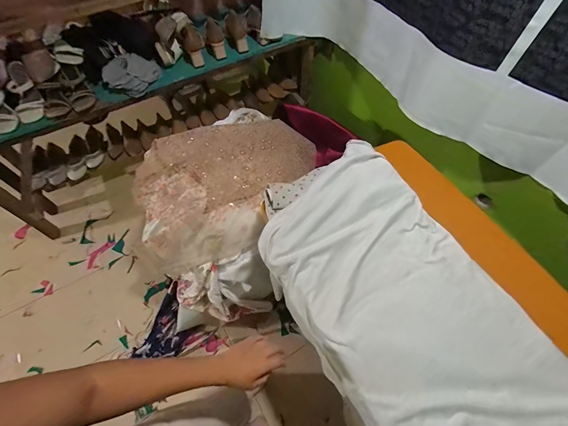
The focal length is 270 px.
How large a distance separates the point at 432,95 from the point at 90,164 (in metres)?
1.607

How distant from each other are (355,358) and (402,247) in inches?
10.16

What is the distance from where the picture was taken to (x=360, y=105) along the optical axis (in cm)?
126.4

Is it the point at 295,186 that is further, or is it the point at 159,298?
the point at 159,298

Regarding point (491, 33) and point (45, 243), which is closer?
point (491, 33)

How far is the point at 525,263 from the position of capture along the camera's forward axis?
2.144ft

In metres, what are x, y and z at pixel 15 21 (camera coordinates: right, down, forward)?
(-0.904, -0.643, 0.917)

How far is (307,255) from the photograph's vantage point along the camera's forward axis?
58.4 centimetres

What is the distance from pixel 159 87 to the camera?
3.688 ft

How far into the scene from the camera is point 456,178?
1.112 m

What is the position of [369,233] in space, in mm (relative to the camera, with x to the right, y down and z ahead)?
(195, 46, 620)

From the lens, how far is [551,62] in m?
0.646

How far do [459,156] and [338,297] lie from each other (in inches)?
35.03

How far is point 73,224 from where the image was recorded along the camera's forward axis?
59.93 inches

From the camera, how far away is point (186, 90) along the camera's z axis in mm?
2098

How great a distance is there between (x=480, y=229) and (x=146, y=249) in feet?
3.280

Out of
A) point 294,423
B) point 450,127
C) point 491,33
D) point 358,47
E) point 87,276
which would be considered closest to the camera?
point 491,33

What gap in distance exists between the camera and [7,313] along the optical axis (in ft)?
4.353

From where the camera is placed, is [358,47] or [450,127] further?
[358,47]

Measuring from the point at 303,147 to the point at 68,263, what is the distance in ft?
4.367

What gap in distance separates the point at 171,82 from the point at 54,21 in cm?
46.0

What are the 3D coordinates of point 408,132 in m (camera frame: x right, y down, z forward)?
(0.545, -0.351, 1.194)

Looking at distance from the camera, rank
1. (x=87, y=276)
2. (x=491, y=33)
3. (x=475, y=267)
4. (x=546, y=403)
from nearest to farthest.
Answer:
(x=546, y=403), (x=475, y=267), (x=491, y=33), (x=87, y=276)
